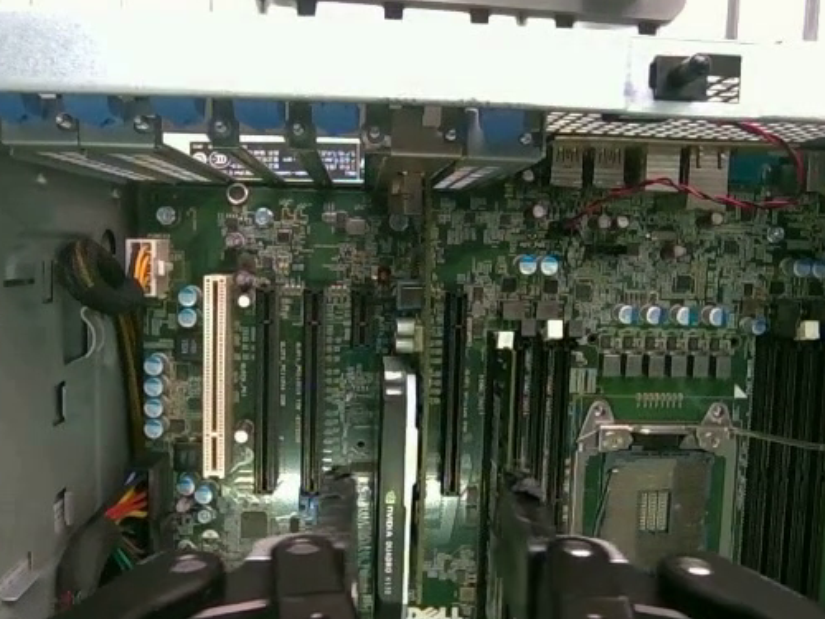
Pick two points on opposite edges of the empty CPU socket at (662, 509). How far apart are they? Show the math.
Actual size ~ 5.5 cm
Edge pixels: (593, 504), (708, 513)
Size in pixels = sqrt((708 - 593)**2 + (513 - 504)**2) = 115 px
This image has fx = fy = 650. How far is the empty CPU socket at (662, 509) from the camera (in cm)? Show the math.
Distance = focal length * actual size / size in pixels = 650 * 5.5 / 115 = 31.1 cm
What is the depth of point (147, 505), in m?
0.264
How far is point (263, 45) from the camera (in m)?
0.130
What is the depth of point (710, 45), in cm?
13.6
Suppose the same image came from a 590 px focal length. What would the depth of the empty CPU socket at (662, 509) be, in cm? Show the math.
Distance = focal length * actual size / size in pixels = 590 * 5.5 / 115 = 28.2 cm
